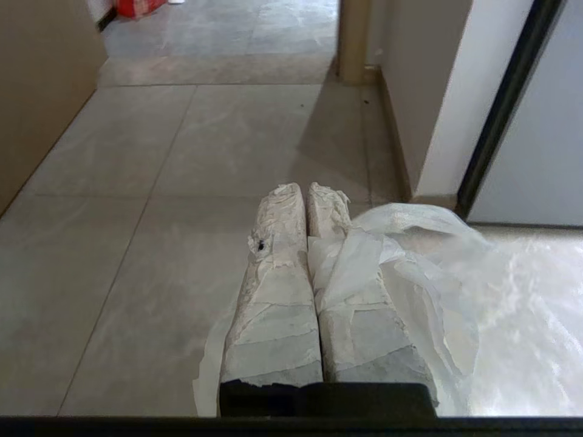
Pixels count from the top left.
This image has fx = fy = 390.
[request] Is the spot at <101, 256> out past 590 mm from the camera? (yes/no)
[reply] Yes
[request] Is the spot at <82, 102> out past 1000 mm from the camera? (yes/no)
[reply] Yes
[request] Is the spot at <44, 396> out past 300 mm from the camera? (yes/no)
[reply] Yes
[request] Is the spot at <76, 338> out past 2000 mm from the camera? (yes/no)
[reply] No
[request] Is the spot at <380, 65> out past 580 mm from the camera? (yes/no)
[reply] Yes
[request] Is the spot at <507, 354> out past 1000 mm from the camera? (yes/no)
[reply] No
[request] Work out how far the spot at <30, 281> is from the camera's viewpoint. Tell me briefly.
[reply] It's about 895 mm away.
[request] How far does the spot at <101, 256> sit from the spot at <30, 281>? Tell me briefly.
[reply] About 169 mm.
